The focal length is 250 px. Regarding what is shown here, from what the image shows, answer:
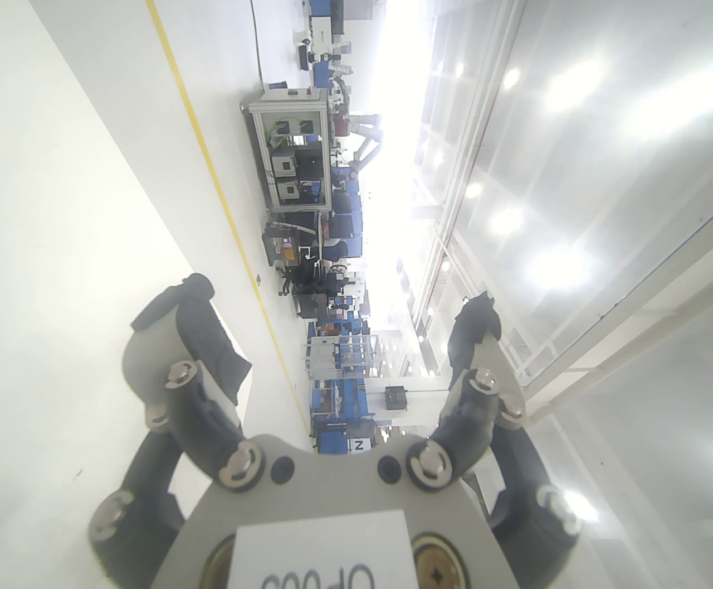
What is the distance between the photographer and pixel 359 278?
537.8cm

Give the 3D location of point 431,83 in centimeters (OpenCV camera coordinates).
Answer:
(184.0, -430.8, 514.0)

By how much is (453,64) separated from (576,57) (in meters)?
2.35

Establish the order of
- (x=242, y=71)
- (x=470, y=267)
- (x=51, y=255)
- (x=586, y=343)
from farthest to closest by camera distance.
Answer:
(x=470, y=267) → (x=586, y=343) → (x=242, y=71) → (x=51, y=255)

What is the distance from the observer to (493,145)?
5.13 metres

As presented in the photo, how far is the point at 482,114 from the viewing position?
508.9 centimetres

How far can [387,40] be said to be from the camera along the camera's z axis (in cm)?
457.7

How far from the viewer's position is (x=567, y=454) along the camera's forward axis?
4540 millimetres

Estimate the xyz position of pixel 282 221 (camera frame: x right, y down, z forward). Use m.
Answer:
(-0.840, -0.994, 3.453)

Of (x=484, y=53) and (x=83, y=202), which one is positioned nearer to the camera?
(x=83, y=202)

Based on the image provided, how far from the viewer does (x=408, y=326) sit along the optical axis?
7.78m

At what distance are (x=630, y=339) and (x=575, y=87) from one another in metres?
3.77

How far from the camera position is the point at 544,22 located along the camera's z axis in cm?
392.8

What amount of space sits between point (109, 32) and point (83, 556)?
187.5cm

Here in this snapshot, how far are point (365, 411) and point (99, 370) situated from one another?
6687 millimetres

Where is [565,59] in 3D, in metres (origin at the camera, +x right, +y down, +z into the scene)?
(3.310, -3.453, 3.692)

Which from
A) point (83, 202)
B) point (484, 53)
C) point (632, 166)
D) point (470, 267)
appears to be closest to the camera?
point (83, 202)

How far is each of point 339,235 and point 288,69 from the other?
10.392 feet

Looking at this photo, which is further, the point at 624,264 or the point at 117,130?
the point at 624,264

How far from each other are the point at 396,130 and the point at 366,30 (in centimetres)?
167.1

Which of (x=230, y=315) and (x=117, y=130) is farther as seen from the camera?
(x=230, y=315)

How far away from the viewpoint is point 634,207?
10.453 feet

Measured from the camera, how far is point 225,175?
217.7 cm
